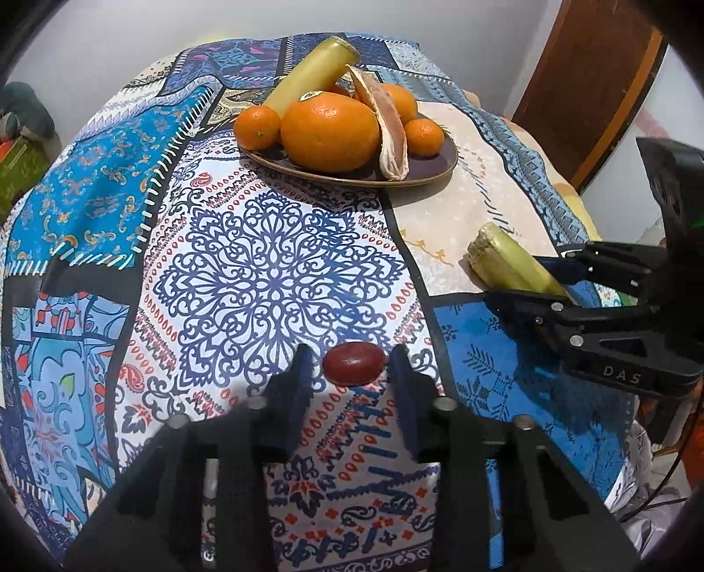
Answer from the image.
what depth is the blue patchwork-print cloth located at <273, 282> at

14.1 centimetres

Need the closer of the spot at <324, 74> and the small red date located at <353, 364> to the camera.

the small red date located at <353, 364>

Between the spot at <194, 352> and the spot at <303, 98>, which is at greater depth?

the spot at <303, 98>

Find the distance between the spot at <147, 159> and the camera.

18.0 centimetres

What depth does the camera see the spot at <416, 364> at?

12.8 centimetres

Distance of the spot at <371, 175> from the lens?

17.4 centimetres

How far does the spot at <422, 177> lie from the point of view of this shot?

17.2 centimetres

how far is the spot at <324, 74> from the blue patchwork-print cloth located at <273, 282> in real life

16.5 centimetres

